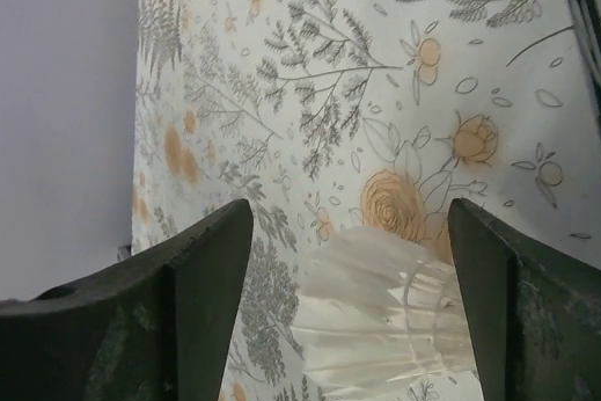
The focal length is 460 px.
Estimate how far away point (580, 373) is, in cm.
6.5
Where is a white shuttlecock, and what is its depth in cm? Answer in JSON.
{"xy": [380, 323], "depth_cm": 18.4}
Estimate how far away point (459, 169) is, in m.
0.169
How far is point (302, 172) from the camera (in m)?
0.250
